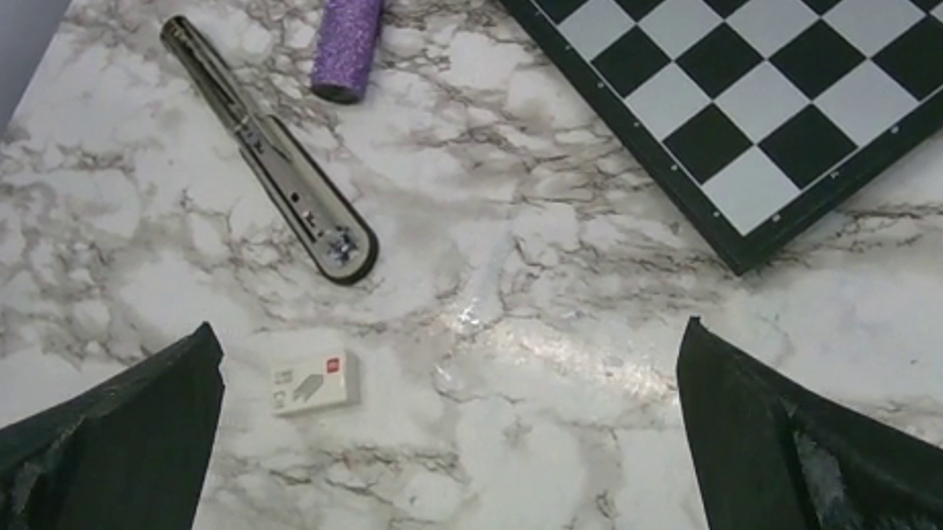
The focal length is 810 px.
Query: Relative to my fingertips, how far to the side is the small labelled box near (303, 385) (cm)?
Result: 9.9 centimeters to the left
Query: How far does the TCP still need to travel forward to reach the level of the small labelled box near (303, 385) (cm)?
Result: 16.9 centimeters
